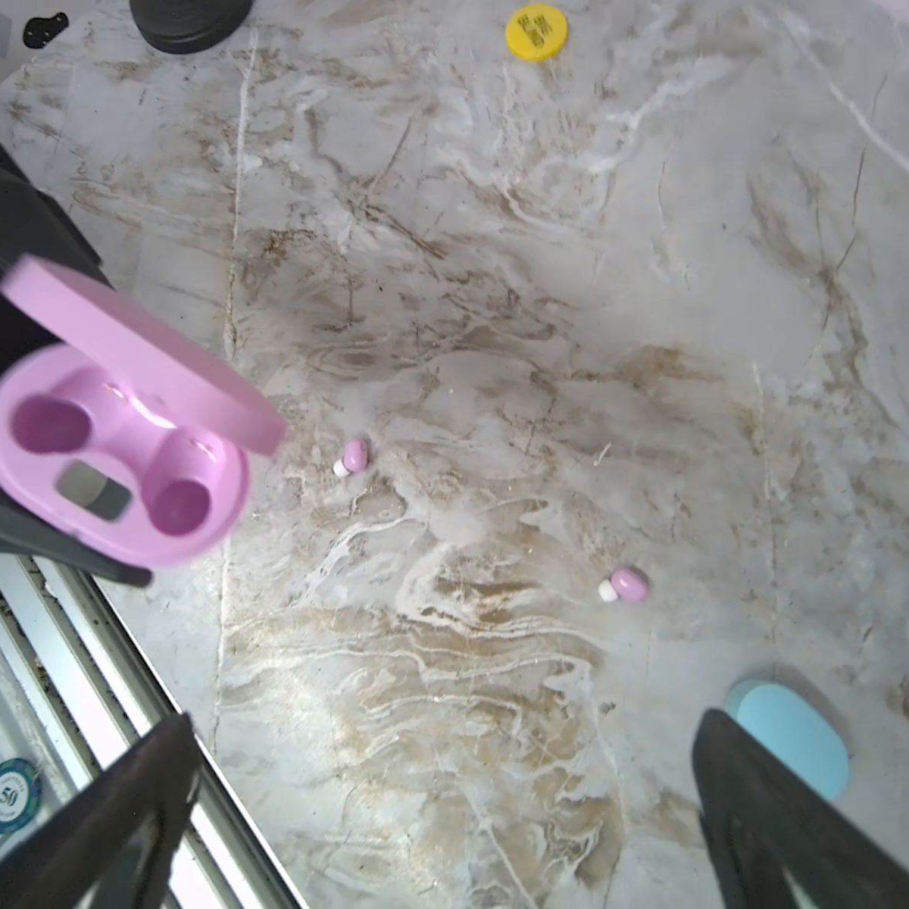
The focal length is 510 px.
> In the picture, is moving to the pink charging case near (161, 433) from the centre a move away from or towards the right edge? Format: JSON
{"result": "away from"}
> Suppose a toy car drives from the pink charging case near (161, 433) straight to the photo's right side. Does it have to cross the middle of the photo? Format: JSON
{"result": "yes"}
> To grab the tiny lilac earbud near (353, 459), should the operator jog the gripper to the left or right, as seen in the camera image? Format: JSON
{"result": "left"}
